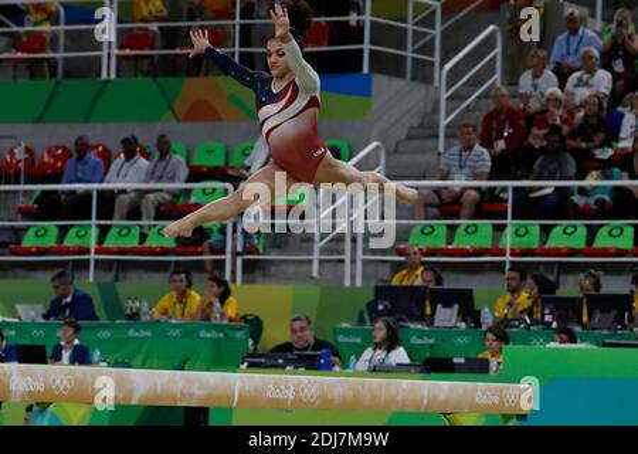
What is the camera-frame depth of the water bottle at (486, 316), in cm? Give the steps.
Opposite edges: (484, 306), (484, 330)
Actual span parallel to the image plane ≈ 19.5 cm
Apparent span = 330 - 306 = 24 px
Focal length ≈ 1790 px
Distance from the camera = focal length · actual span / apparent span = 1790 · 19.5 / 24 = 1454.4 cm
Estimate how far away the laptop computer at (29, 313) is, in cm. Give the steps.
Opposite edges: (15, 309), (45, 309)
Actual span parallel to the image plane ≈ 27.2 cm
Apparent span = 45 - 15 = 30 px
Distance from the camera = focal length · actual span / apparent span = 1790 · 27.2 / 30 = 1622.9 cm
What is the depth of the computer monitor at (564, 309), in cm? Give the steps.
Opposite edges: (541, 310), (581, 310)
Actual span parallel to the image plane ≈ 32.6 cm
Apparent span = 581 - 541 = 40 px
Distance from the camera = focal length · actual span / apparent span = 1790 · 32.6 / 40 = 1458.8 cm
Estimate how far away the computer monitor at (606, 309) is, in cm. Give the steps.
Opposite edges: (585, 310), (632, 310)
Actual span parallel to the image plane ≈ 37.0 cm
Apparent span = 632 - 585 = 47 px
Distance from the camera = focal length · actual span / apparent span = 1790 · 37.0 / 47 = 1409.1 cm
